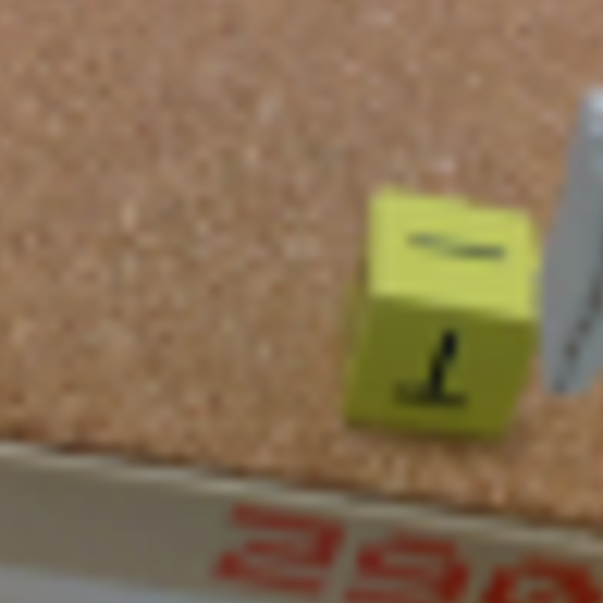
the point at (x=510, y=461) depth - 26.4 centimetres
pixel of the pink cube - no pink cube in this image
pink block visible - false
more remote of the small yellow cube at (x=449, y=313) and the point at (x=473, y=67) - the point at (x=473, y=67)
